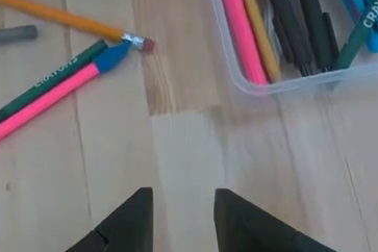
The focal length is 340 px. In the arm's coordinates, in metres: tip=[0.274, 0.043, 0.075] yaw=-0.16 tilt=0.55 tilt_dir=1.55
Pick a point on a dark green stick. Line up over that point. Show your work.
Dark green stick: pixel (377, 5)
Where the gripper would land: (183, 203)
Gap right in the image ≈ 0.111 m
Gap up in the image ≈ 0.109 m
Image right, in the arm's axes = (cos(yaw), sin(yaw)) = (cos(-0.16), sin(-0.16)) = (0.987, -0.159)
Image up, in the arm's axes = (-sin(yaw), cos(yaw)) = (0.159, 0.987)
Move = gap right × image right + gap up × image up = 0.111 × (0.987, -0.159) + 0.109 × (0.159, 0.987) = (0.127, 0.090) m
New position = tip + move = (0.274, 0.043) + (0.127, 0.090) = (0.401, 0.133) m
Length of the move = √(0.127² + 0.090²) = 0.156 m
Lined up before moving (within 0.02 m)? 0.156 ≥ 0.02, so no
